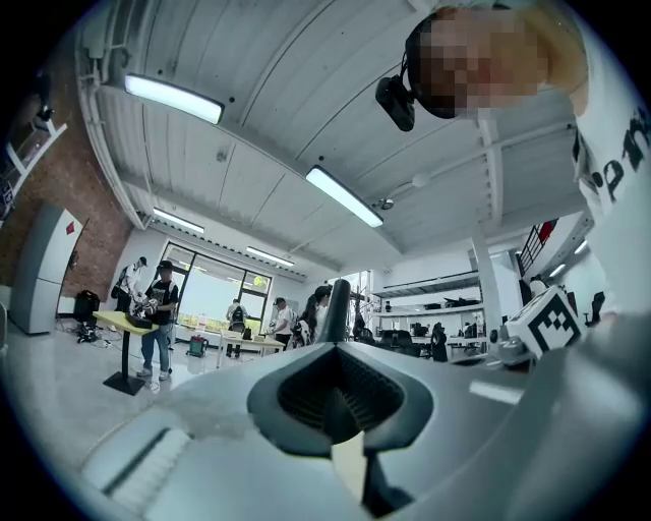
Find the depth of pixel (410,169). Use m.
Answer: 1.283m
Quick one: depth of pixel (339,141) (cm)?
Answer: 115.5cm
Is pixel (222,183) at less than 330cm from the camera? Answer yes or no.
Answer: yes
